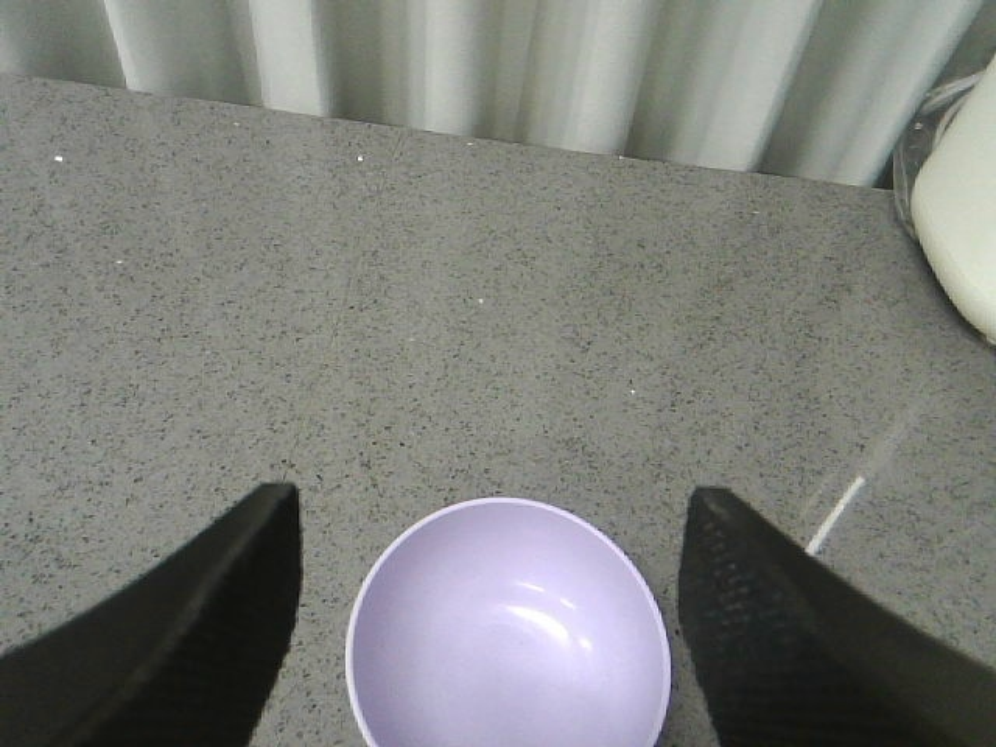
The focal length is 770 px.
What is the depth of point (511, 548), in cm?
36.7
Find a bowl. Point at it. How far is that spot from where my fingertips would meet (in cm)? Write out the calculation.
Where the fingertips would meet: at (498, 542), depth ≈ 12.0 cm
Bowl: at (506, 629), depth ≈ 36.5 cm
Forward = object depth - fingertip depth = 36.5 - 12.0 = 24.5 cm
Right of the fingertips ≈ 0.4 cm
Down from the fingertips ≈ 10.2 cm
Distance = sqrt(forward^2 + right^2 + down^2) = sqrt(24.5^2 + 0.4^2 + 10.2^2) = 26.5 cm
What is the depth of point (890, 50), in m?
0.61
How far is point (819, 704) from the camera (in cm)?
7.7
